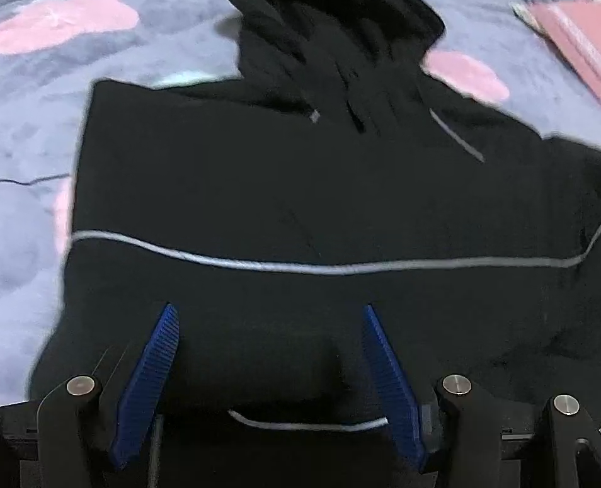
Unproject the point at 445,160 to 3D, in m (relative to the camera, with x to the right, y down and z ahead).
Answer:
(0.128, -0.070, 0.317)

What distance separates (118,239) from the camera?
0.202 meters

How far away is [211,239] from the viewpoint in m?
0.223

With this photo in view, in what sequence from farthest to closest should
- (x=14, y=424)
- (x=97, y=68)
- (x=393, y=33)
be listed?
1. (x=393, y=33)
2. (x=97, y=68)
3. (x=14, y=424)

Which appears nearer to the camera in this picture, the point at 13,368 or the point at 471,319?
the point at 13,368

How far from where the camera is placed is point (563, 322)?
0.761 feet

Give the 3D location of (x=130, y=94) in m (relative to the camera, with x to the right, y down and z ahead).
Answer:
(-0.131, -0.114, 0.262)

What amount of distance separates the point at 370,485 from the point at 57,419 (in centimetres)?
15.0

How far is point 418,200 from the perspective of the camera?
0.283 metres

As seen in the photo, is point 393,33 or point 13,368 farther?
point 393,33

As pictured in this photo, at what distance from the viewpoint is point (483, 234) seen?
273 millimetres

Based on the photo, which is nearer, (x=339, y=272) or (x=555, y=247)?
(x=339, y=272)

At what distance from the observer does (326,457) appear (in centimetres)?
16.5

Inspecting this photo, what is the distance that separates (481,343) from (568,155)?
28.3cm

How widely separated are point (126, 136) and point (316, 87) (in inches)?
6.91

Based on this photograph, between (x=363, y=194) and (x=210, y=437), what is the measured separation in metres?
0.191

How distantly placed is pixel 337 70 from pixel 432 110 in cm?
10.2

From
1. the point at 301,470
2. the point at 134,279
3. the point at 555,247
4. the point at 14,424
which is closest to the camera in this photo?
the point at 14,424

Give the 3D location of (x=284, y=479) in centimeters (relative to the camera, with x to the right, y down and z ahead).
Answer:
(-0.5, 10.9, 15.5)

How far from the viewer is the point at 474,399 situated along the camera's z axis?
7.5cm

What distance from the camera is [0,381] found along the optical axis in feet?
0.522

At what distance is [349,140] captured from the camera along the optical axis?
0.305 metres

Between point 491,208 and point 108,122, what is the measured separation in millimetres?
305
